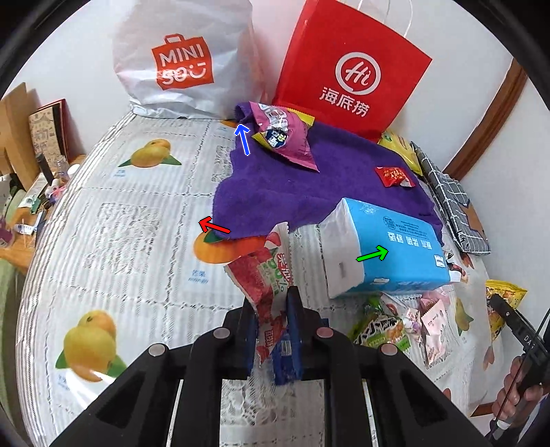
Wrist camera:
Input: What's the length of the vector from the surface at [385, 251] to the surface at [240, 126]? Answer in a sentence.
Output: The straight-line distance between the surface at [385, 251] and the surface at [240, 126] is 0.232 meters.
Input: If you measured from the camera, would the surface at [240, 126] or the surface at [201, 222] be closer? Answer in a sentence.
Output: Depth-wise, of the surface at [240, 126] and the surface at [201, 222], the nearer is the surface at [201, 222].
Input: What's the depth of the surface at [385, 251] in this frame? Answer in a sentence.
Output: The camera sees the surface at [385, 251] at a depth of 0.167 meters.
